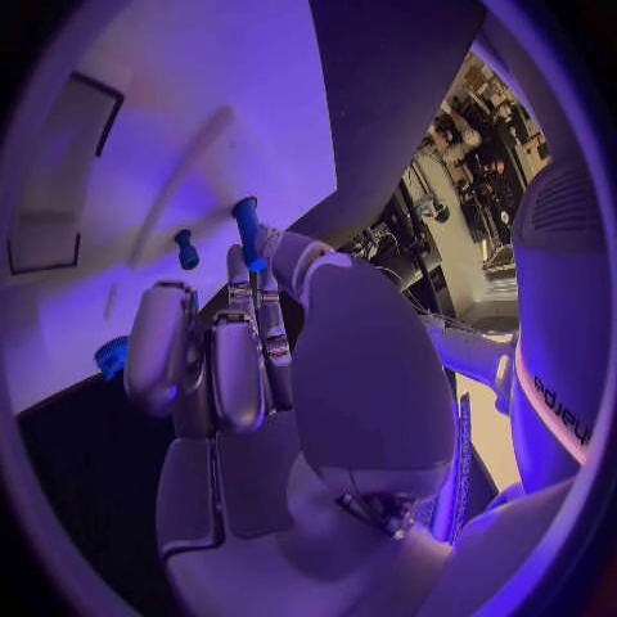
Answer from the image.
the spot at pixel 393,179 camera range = 285 mm
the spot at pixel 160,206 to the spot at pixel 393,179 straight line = 374 mm
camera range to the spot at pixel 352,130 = 120 mm
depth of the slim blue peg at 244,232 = 116 mm
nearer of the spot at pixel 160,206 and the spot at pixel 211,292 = The spot at pixel 160,206
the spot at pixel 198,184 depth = 80 mm
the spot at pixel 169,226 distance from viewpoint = 87 mm
